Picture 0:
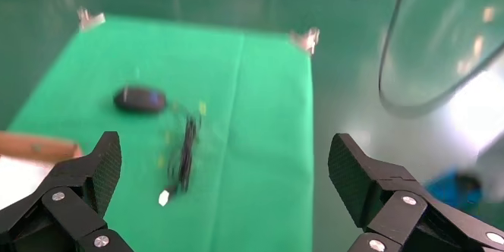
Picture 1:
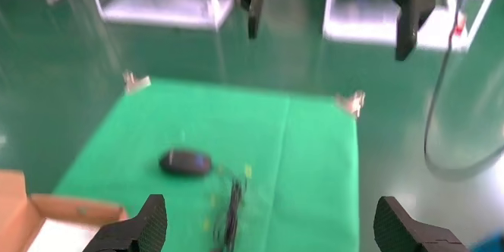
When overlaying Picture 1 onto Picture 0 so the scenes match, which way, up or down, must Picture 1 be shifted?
up
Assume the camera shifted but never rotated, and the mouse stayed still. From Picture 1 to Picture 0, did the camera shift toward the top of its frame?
no
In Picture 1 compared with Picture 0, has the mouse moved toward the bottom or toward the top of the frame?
toward the bottom
